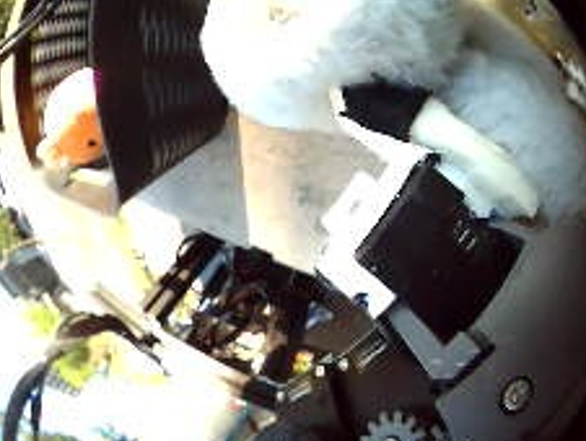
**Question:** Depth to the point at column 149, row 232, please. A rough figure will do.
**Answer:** 133 cm

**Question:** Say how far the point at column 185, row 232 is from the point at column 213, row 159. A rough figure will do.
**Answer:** 113 cm

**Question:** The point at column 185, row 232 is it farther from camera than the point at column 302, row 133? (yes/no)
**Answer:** Yes

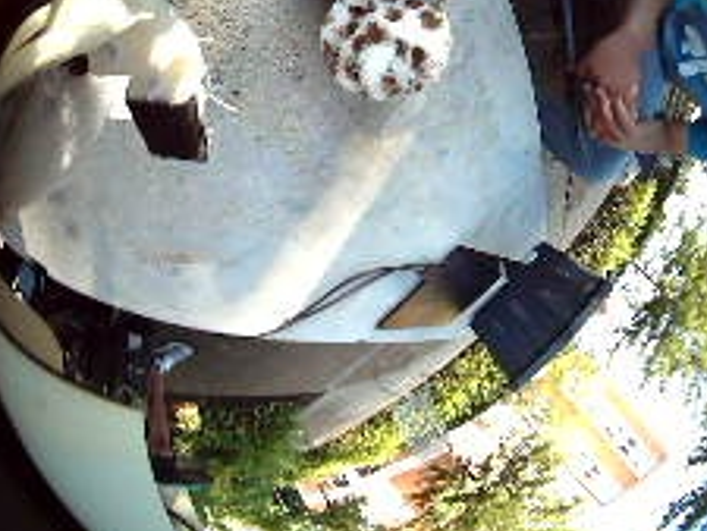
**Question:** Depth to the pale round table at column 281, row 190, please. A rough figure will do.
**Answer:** 21 cm

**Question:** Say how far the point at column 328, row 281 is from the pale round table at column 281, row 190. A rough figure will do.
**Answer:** 16 cm

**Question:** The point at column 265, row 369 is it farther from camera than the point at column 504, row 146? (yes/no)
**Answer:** Yes

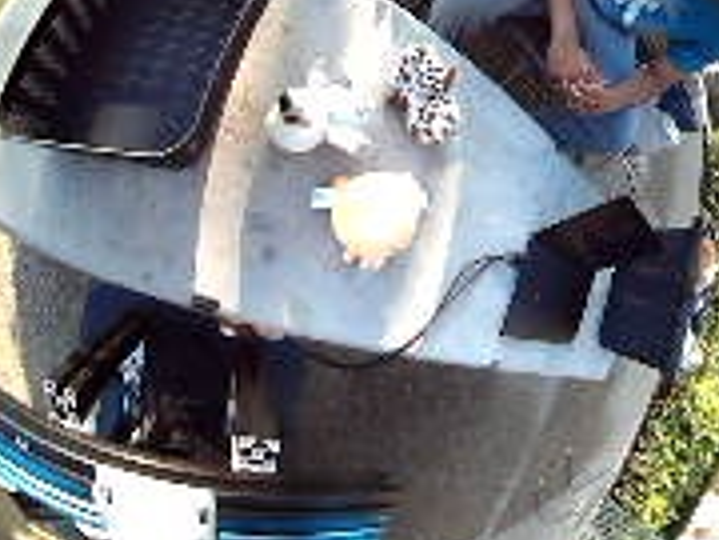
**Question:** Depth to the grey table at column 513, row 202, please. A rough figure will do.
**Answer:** 58 cm

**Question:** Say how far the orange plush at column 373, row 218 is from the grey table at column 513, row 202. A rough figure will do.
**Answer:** 38 cm

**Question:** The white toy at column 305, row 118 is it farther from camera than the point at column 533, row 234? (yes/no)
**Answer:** No

